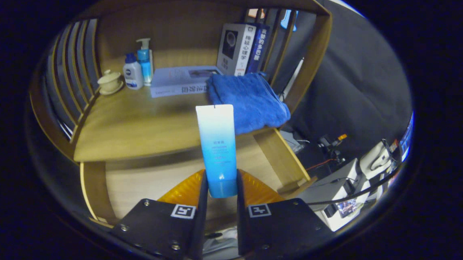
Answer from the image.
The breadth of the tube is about 33 mm.
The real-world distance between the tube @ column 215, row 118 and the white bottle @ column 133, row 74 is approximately 337 mm.
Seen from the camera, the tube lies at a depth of 121 mm.
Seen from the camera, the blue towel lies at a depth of 295 mm.
